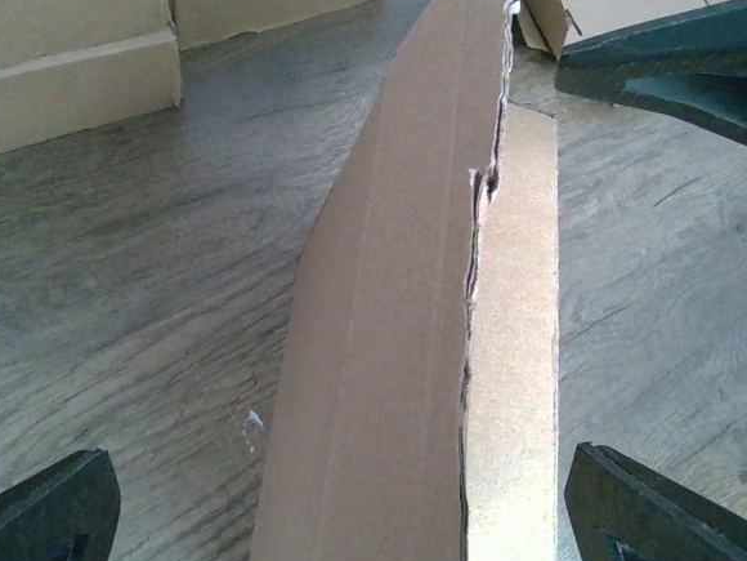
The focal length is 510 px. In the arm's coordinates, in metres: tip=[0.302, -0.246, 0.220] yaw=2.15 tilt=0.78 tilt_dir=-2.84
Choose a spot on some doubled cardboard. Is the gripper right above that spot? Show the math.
Doubled cardboard: at (562, 18)
Going straight down, the gripper lands at: (251, 462)
Offset right in the image ≈ 0.217 m
Offset up in the image ≈ 0.317 m
Image right, in the arm's axes = (cos(yaw), sin(yaw)) = (cos(2.15), sin(2.15)) = (-0.547, 0.837)
Image up, in the arm's axes = (-sin(yaw), cos(yaw)) = (-0.837, -0.547)
Move = offset right × image right + offset up × image up = 0.217 × (-0.547, 0.837) + 0.317 × (-0.837, -0.547) = (-0.384, 0.008) m
New position = tip + move = (0.302, -0.246) + (-0.384, 0.008) = (-0.082, -0.238) m
Length of the move = √((-0.384)² + 0.008²) = 0.384 m
Lined up (within 0.02 m)? 0.384 ≥ 0.02, so no
